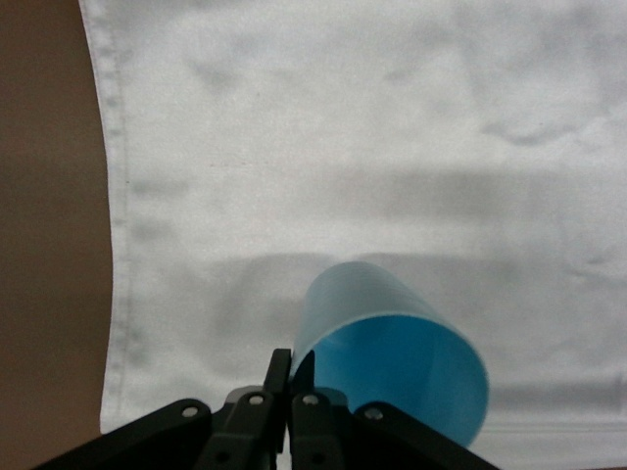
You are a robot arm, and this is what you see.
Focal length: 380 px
sensor-to-blue cup at (x=392, y=356) distance ... 207 millimetres
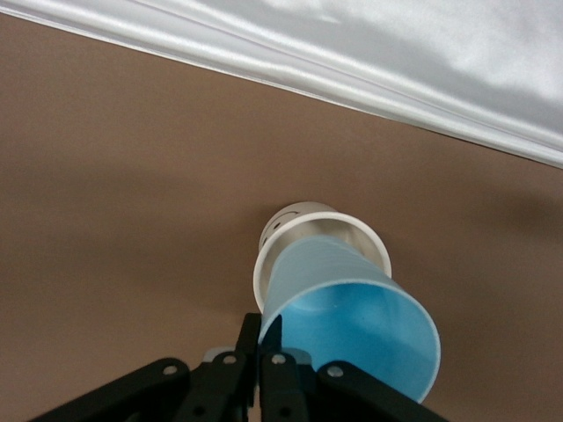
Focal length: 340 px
sensor-to-point (x=215, y=252) distance ... 308 millimetres
